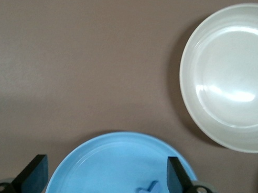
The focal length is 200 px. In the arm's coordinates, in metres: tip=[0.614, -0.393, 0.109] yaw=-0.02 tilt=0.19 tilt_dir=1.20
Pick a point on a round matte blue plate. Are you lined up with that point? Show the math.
Round matte blue plate: pixel (109, 158)
Spot straight below the gripper: (108, 144)
Offset right in the image ≈ 0.001 m
Offset up in the image ≈ -0.020 m
Image right, in the arm's axes = (cos(yaw), sin(yaw)) = (cos(-0.02), sin(-0.02)) = (1.000, -0.020)
Image up, in the arm's axes = (-sin(yaw), cos(yaw)) = (0.020, 1.000)
Move = offset right * image right + offset up * image up = 0.001 * (1.000, -0.020) + (-0.020) * (0.020, 1.000) = (0.001, -0.020) m
Target = tip + move = (0.614, -0.393) + (0.001, -0.020) = (0.615, -0.413) m
Distance to move = sqrt(0.001^2 + (-0.020)^2) = 0.02002 m
Lined up (within 0.02 m)? 0.02002 >= 0.02, so no
